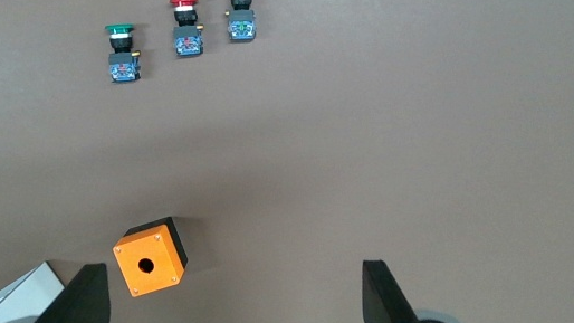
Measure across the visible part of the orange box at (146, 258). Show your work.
Physical span ≈ 8.9 cm
Edges: (121, 269), (181, 245)
Apparent span = √((181 - 121)² + (269 - 245)²) = 65 px
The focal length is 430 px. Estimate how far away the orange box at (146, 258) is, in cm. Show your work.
Distance = focal length · physical span / apparent span = 430 · 8.9 / 65 = 58.9 cm
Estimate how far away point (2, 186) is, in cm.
65.4
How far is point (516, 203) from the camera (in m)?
0.639
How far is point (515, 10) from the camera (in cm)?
59.7
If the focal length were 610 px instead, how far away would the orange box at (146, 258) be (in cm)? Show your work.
Distance = focal length · physical span / apparent span = 610 · 8.9 / 65 = 83.5 cm
